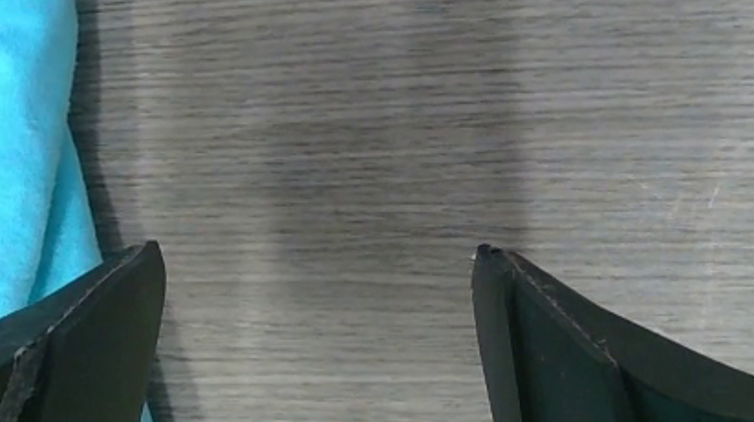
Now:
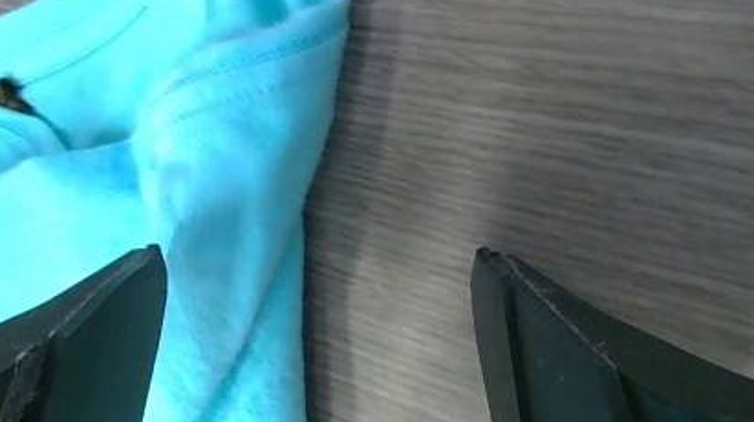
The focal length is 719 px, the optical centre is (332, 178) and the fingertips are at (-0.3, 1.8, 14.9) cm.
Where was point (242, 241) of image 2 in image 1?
[18, 149]
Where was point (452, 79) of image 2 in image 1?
out of view
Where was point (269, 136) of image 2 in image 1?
[22, 38]
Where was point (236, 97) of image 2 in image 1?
out of view
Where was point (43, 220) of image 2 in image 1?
out of view
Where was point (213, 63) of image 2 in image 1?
out of view
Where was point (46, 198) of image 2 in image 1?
out of view
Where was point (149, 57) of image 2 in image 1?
out of view
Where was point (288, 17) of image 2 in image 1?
out of view
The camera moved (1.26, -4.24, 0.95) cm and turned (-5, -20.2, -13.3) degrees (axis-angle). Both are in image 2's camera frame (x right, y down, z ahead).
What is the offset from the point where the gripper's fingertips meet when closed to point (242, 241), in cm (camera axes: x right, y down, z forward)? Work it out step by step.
Match in image 1: (18, 149)
Lens distortion: small
Corrected for the turn = (18, 149) rotated by (5, 20.2, 13.3) degrees = (306, 52)
Shift in y = 52 − 241 = -189 px
Pixels from centre = 52 − 178 = -126 px
Depth = (focal length × move down − pixels from centre × move ahead) / shift = (719 × (-4.24) − (-126) × 0.95) / (-189) = (-3048.56 − (-119.7)) / (-189) = -2928.86 / (-189) = 15.5 cm
Right of the camera = (x − centre x) × depth / focal length = (242 − 332) × 15.5 / 719 = -1.9 cm
Down from the camera = (y − centre y) × depth / focal length = (241 − 178) × 15.5 / 719 = 1.4 cm
From the fingertips = (right, down, depth) − fingertips = (-1.9, 1.4, 15.5) − (-0.3, 1.8, 14.9) = (-1.6, -0.4, 0.6) cm
Between the fingers? maybe
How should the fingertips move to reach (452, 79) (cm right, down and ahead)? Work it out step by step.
Match in image 1: out of view, so can't triangulate
Depth ≈ 15.2 cm
Right of the camera = (x − centre x) × depth / focal length = (452 − 332) × 15.2 / 719 = 2.5 cm
Down from the camera = (y − centre y) × depth / focal length = (79 − 178) × 15.2 / 719 = -2.1 cm
From the fingertips = (right, down, depth) − fingertips = (2.5, -2.1, 15.2) − (-0.3, 1.8, 14.9) = (2.8, -3.9, 0.3) cm
Between the fingers? no
